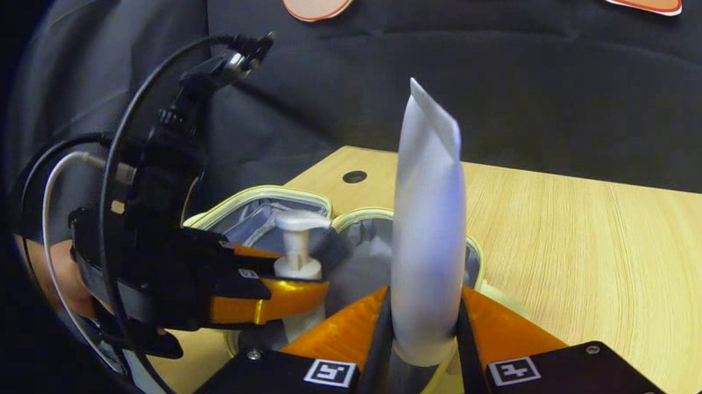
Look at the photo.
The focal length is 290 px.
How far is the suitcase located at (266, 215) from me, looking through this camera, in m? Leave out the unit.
0.509
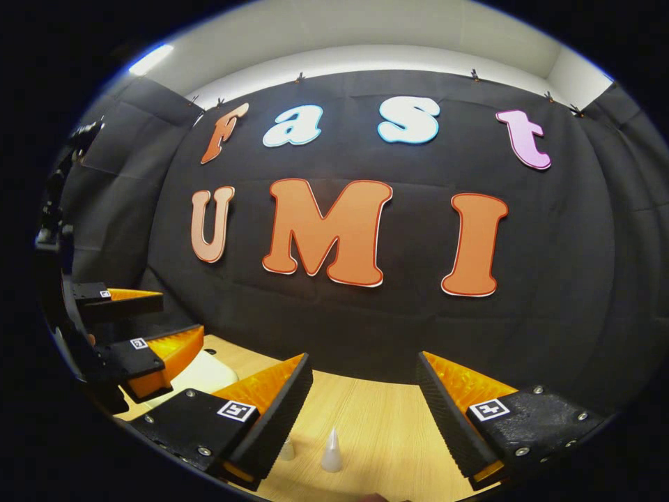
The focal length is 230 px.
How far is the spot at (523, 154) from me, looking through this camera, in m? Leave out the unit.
0.433
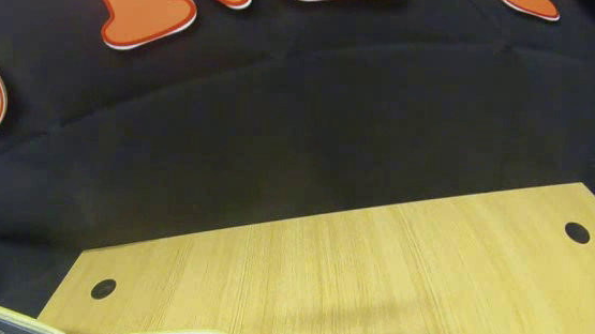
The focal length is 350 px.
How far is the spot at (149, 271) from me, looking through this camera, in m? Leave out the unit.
0.550
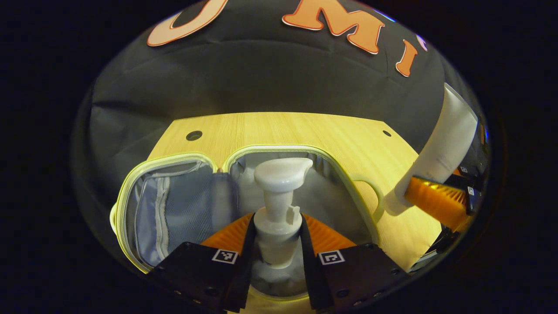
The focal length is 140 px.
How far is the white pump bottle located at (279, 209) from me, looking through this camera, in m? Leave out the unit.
0.094
